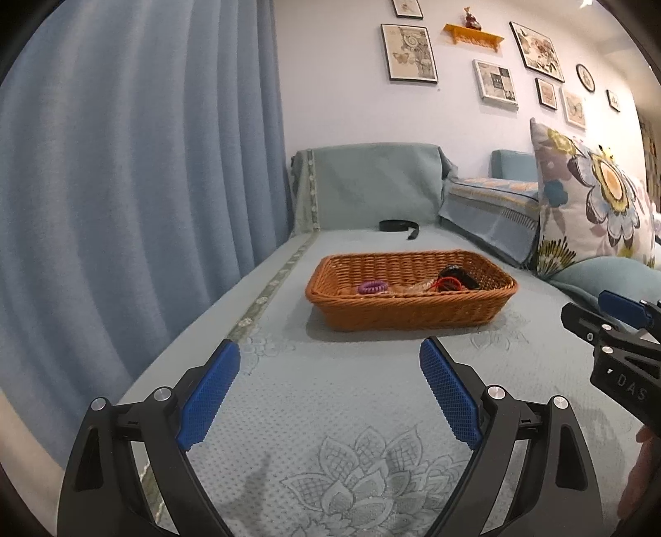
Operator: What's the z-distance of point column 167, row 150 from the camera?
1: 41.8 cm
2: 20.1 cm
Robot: 1
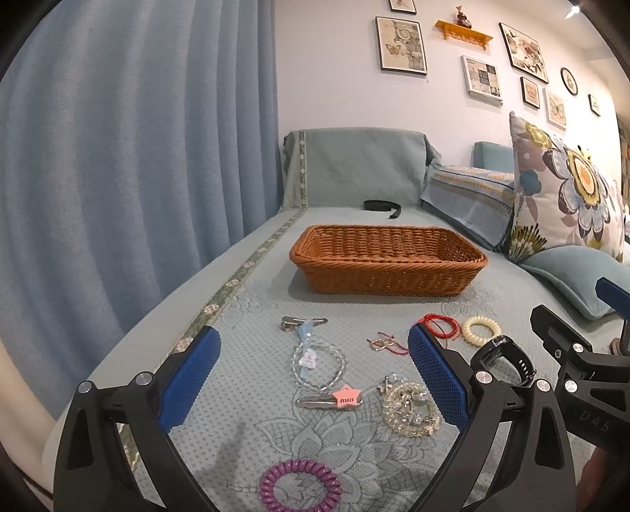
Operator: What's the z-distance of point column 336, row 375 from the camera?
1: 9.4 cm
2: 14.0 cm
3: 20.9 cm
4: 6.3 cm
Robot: 3
